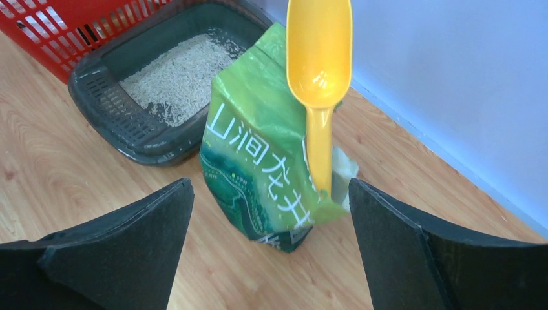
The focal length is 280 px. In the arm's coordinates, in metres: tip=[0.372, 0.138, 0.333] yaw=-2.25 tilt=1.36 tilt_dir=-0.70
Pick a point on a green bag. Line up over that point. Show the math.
Green bag: at (257, 177)
Spot straight below the gripper: (247, 260)
Error right in the picture ≈ 0.005 m
Error up in the picture ≈ 0.075 m
Picture right, in the arm's axes = (cos(yaw), sin(yaw)) = (cos(-2.25), sin(-2.25)) = (-0.628, -0.778)
Picture up, in the arm's axes = (-sin(yaw), cos(yaw)) = (0.778, -0.628)
Move = error right × picture right + error up × picture up = 0.005 × (-0.628, -0.778) + 0.075 × (0.778, -0.628) = (0.055, -0.051) m
New position = tip + move = (0.372, 0.138) + (0.055, -0.051) = (0.427, 0.087) m
Length of the move = √(0.055² + (-0.051)²) = 0.075 m
Already lined up (within 0.02 m)? 0.075 ≥ 0.02, so no
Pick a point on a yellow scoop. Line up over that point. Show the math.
Yellow scoop: at (318, 27)
Spot straight below the gripper: (247, 260)
Error right in the picture ≈ 0.052 m
Error up in the picture ≈ 0.169 m
Picture right, in the arm's axes = (cos(yaw), sin(yaw)) = (cos(-2.25), sin(-2.25)) = (-0.628, -0.778)
Picture up, in the arm's axes = (-sin(yaw), cos(yaw)) = (0.778, -0.628)
Move = error right × picture right + error up × picture up = 0.052 × (-0.628, -0.778) + 0.169 × (0.778, -0.628) = (0.099, -0.147) m
New position = tip + move = (0.372, 0.138) + (0.099, -0.147) = (0.471, -0.009) m
Length of the move = √(0.099² + (-0.147)²) = 0.177 m
Already lined up (within 0.02 m)? 0.177 ≥ 0.02, so no
